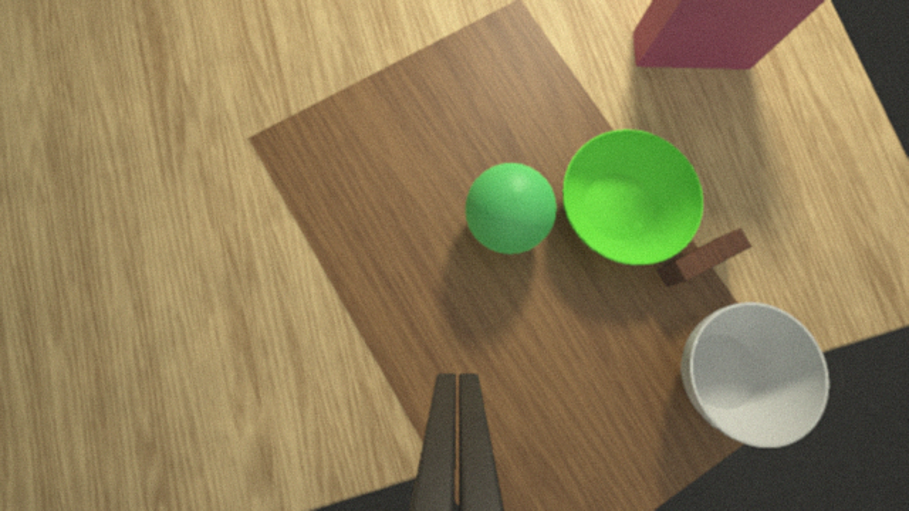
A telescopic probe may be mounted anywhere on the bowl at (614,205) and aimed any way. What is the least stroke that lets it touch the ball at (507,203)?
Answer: 9 millimeters
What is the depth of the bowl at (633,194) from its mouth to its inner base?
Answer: 30 millimeters
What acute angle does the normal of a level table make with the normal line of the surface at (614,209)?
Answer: 0°
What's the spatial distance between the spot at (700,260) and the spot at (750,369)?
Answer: 99 millimeters
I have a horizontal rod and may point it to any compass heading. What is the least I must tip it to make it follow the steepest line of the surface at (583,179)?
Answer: 38°
